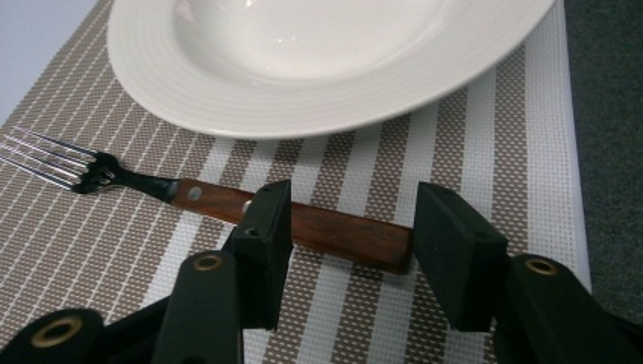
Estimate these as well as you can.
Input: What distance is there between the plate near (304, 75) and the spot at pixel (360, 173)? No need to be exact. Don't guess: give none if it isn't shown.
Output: 6 centimeters.
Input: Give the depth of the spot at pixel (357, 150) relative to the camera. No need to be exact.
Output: 14 centimeters.
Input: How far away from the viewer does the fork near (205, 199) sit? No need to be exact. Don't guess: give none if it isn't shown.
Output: 13 centimeters.
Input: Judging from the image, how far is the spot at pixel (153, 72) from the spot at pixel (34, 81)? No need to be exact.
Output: 14 centimeters.
